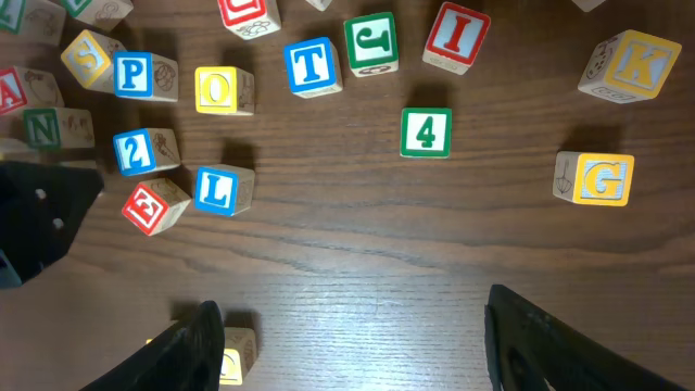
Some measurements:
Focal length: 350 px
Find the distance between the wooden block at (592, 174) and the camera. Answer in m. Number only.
0.205

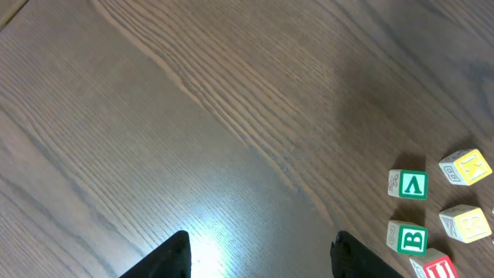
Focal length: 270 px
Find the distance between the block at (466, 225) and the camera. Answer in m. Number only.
0.286

